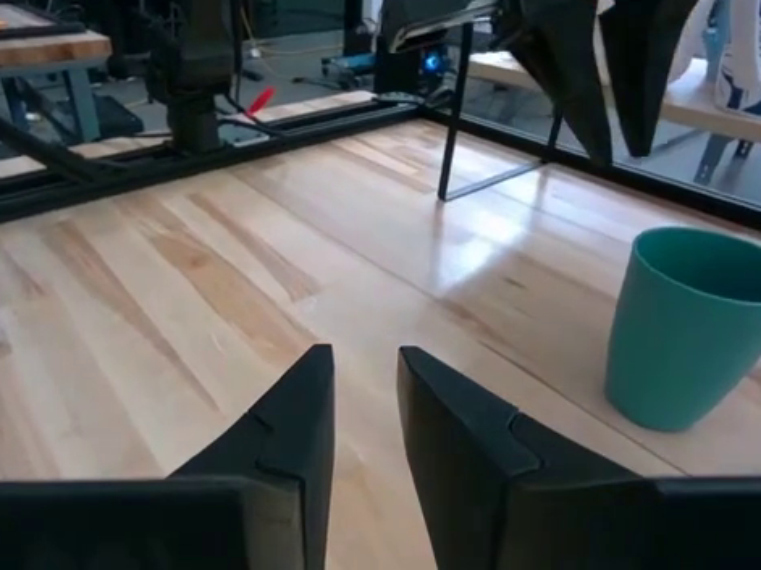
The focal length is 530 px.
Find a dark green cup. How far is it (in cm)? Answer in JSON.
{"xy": [677, 328], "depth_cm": 26.3}
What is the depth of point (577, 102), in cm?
23.3
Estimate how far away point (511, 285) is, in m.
0.436
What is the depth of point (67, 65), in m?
1.400
